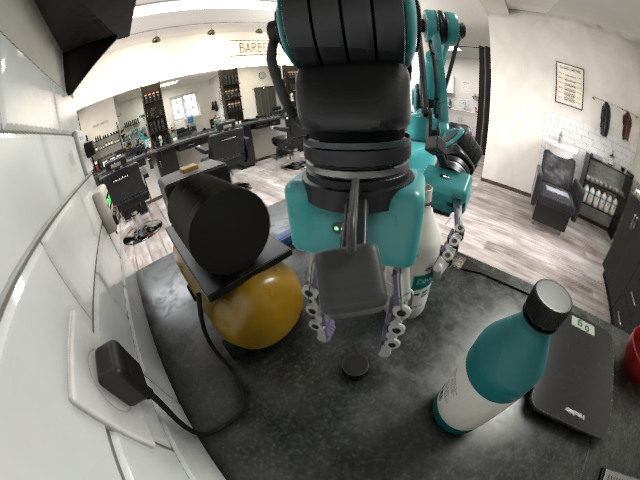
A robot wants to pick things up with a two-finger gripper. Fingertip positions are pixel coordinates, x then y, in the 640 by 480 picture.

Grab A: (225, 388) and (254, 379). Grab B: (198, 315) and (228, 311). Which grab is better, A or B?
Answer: A

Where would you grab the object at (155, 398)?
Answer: [[230, 391], [254, 393]]

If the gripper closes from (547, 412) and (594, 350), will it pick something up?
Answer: No

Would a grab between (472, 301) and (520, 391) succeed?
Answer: No

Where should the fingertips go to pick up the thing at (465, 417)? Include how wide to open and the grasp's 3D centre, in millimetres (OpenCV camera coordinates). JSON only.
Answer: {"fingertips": [[505, 291], [556, 369]], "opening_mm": 77, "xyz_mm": [149, 62, 120]}

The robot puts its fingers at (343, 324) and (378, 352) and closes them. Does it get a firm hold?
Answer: No

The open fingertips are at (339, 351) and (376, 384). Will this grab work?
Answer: Yes

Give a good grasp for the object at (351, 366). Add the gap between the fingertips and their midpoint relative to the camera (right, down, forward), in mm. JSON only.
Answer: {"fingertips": [[334, 368], [376, 370]], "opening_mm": 54, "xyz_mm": [45, 166, 282]}

